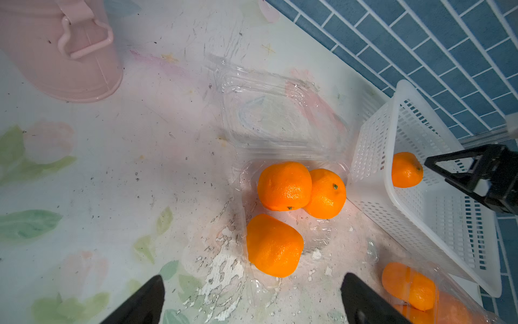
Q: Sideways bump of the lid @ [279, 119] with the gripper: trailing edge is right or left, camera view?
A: Left.
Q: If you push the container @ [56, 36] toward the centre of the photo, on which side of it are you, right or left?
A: Left.
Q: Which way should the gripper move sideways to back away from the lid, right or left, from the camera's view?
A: Left.
